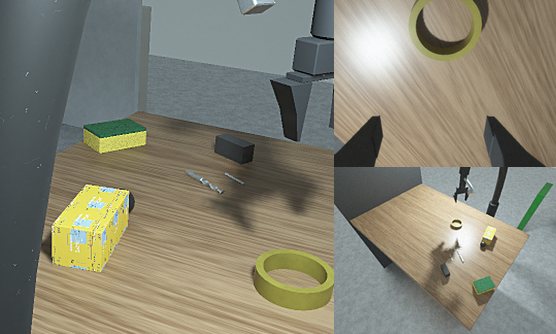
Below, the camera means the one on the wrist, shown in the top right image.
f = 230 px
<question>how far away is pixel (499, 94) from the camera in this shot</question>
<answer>38.5 centimeters</answer>
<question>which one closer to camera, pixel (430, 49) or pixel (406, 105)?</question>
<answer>Pixel (430, 49)</answer>
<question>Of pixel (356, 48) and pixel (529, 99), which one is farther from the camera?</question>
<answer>Pixel (529, 99)</answer>
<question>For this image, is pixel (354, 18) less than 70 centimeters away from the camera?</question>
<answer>Yes</answer>
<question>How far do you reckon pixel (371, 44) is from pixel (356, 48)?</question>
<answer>2.3 centimeters</answer>
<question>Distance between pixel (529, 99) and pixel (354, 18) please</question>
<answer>30.1 centimeters</answer>
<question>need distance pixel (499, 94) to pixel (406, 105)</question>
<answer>15.8 centimeters</answer>
